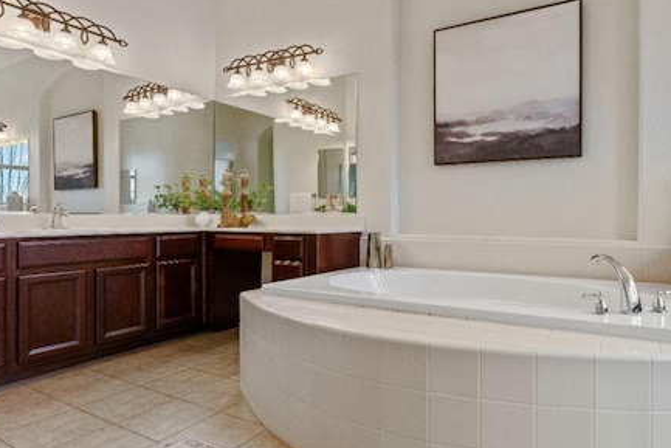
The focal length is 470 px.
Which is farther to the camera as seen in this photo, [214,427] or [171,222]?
[171,222]

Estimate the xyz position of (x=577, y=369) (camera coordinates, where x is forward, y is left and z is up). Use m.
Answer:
(1.24, -0.67, -0.40)

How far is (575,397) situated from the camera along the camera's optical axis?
4.07ft

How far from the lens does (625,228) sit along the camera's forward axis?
244 centimetres

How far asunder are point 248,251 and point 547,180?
2.23 meters

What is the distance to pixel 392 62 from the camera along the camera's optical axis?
125 inches

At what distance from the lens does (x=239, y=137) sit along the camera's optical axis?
3.99m

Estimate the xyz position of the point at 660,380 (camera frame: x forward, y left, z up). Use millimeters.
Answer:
(1195, -877, -421)

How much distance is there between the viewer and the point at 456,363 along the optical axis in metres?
1.37

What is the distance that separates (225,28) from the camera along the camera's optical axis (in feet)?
13.6

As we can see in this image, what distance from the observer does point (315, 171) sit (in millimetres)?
3562

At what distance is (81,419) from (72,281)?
36.9 inches

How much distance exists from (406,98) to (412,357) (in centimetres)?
222

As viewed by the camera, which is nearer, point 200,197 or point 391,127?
point 391,127

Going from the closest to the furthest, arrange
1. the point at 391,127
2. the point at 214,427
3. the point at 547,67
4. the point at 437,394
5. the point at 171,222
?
the point at 437,394 < the point at 214,427 < the point at 547,67 < the point at 391,127 < the point at 171,222

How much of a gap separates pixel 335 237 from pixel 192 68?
2.10 metres

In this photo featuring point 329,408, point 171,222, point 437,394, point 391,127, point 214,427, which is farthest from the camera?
point 171,222

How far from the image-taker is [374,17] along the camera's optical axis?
10.6ft

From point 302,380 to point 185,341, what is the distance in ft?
6.36

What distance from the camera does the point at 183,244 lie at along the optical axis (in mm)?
3451

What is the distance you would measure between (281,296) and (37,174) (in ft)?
6.56

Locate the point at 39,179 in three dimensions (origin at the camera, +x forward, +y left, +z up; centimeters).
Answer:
(318, 188, 29)

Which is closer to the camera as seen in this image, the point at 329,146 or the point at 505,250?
the point at 505,250
